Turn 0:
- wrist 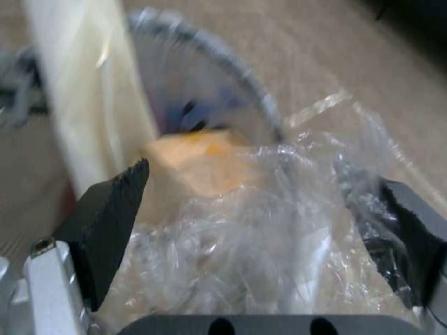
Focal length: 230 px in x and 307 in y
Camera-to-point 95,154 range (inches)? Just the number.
6.9
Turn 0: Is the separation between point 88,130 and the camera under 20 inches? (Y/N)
Y.
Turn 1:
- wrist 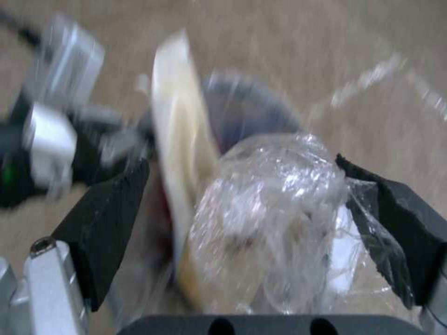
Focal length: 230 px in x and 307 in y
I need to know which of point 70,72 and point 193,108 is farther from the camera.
point 193,108
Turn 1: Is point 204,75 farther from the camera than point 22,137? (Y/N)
Y.
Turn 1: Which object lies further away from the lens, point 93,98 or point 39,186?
point 93,98
